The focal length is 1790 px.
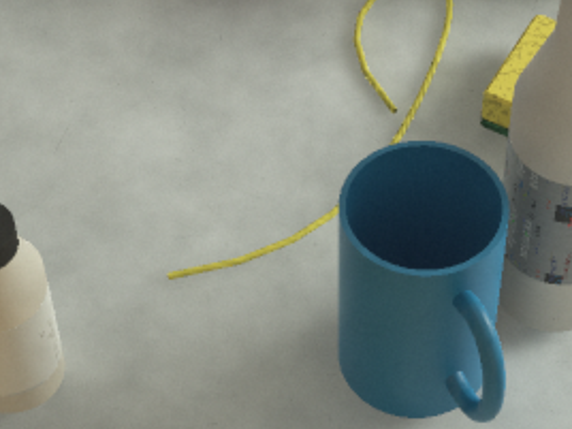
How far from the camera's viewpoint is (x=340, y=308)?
2.688ft

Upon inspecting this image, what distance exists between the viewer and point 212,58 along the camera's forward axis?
0.98 metres

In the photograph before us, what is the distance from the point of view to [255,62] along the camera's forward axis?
978 mm

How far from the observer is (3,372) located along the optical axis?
32.32 inches
